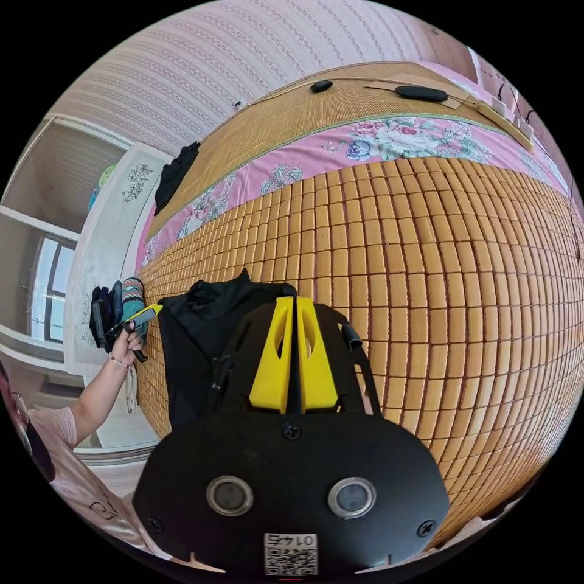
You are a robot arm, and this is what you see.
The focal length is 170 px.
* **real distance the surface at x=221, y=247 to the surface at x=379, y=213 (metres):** 0.323
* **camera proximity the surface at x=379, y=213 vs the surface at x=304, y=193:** surface at x=379, y=213
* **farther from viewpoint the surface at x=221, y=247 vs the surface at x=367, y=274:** surface at x=221, y=247
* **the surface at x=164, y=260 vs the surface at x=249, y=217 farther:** surface at x=164, y=260
